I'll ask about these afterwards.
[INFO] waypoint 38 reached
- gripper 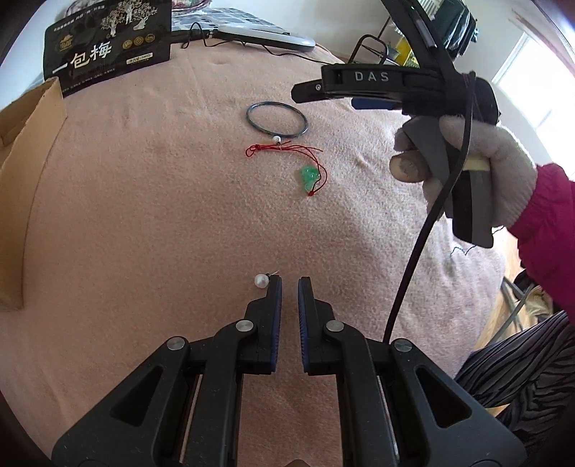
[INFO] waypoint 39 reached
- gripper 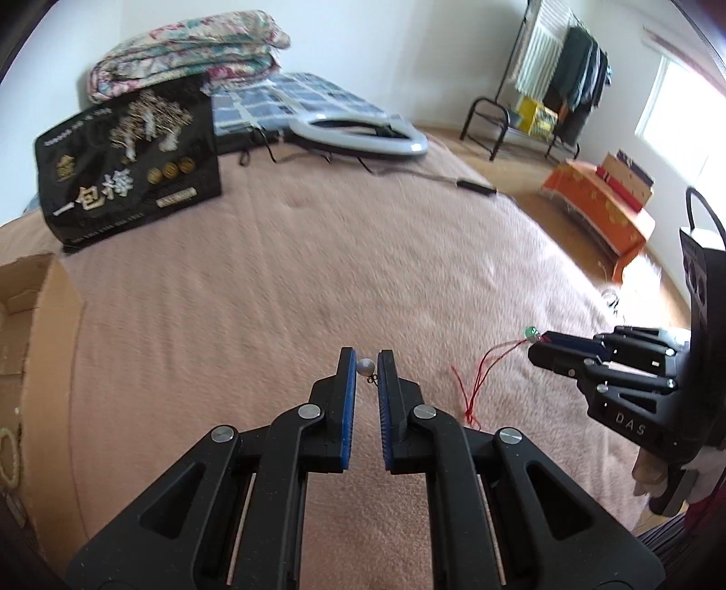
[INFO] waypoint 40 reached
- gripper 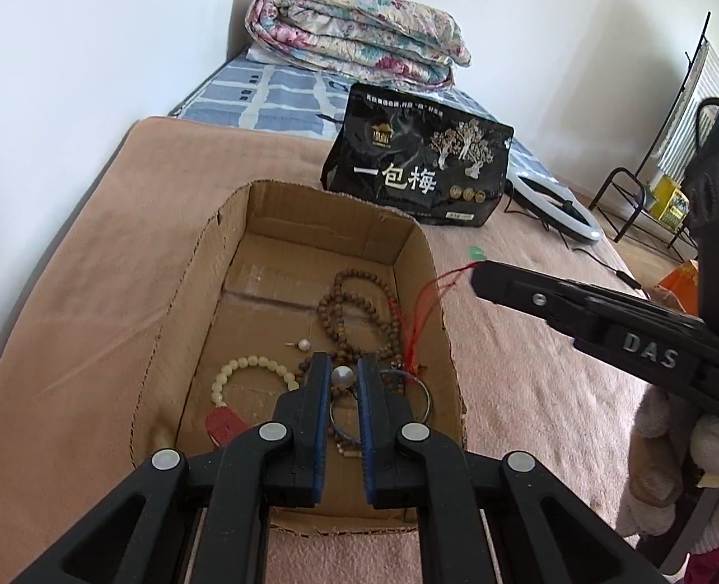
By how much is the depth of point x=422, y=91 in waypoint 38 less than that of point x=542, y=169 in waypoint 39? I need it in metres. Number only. 1.725
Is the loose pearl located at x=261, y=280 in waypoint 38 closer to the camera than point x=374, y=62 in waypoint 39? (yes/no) yes
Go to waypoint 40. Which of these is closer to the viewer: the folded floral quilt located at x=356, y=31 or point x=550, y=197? point x=550, y=197
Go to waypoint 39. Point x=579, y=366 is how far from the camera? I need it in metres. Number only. 0.130
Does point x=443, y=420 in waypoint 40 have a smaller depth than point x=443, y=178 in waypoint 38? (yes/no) no
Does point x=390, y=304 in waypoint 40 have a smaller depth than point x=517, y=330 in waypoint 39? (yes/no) no
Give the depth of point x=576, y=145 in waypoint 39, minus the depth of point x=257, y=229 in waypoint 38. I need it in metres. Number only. 1.802
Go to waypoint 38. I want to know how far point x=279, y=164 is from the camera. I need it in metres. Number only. 0.190
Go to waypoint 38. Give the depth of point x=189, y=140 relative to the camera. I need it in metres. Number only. 0.176
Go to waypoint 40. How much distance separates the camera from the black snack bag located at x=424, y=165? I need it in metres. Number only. 0.395
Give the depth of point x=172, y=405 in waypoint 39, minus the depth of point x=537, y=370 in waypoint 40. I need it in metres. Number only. -0.179
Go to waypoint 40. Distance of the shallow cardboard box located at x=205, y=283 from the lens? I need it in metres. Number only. 0.234
